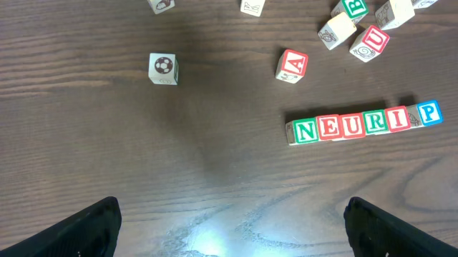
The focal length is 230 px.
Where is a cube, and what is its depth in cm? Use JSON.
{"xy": [338, 29], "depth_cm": 29.8}
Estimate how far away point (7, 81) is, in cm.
29.1
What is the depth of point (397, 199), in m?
0.32
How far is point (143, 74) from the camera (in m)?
0.31
